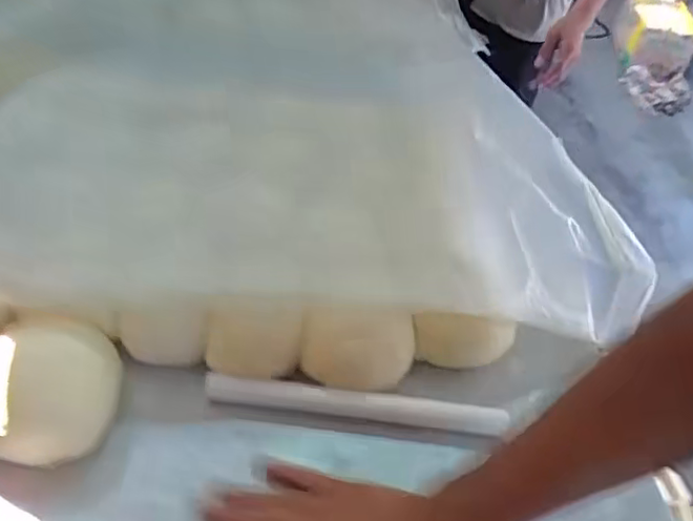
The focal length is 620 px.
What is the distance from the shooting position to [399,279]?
524 mm

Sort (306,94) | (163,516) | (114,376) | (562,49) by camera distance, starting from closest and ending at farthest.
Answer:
(163,516) → (114,376) → (562,49) → (306,94)

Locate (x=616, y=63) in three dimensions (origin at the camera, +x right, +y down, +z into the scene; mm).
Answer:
(1141, -831, 2602)

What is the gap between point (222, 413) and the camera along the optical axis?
507mm

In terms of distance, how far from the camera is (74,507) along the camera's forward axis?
1.457 ft

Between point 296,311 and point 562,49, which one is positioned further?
point 562,49

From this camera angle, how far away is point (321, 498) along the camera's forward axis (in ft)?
1.46

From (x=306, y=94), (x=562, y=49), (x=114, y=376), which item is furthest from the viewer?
(x=306, y=94)

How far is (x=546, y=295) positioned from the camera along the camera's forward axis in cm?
54.0

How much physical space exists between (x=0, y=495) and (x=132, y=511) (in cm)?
9.7

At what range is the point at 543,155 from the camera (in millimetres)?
644

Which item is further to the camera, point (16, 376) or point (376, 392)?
point (376, 392)

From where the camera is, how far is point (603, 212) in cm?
61.9

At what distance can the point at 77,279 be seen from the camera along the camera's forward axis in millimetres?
526

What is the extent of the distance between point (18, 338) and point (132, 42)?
30.48 inches

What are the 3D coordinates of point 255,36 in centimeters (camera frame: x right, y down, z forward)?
(-15.3, -37.8, 104.1)

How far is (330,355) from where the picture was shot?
509mm

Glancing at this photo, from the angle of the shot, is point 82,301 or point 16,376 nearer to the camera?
point 16,376

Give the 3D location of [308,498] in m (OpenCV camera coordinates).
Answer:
(-0.028, 0.171, 0.444)

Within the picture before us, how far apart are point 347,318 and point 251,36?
708 mm

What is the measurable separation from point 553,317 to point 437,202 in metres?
0.15

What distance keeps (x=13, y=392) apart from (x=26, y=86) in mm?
399

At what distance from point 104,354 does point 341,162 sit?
0.918 feet
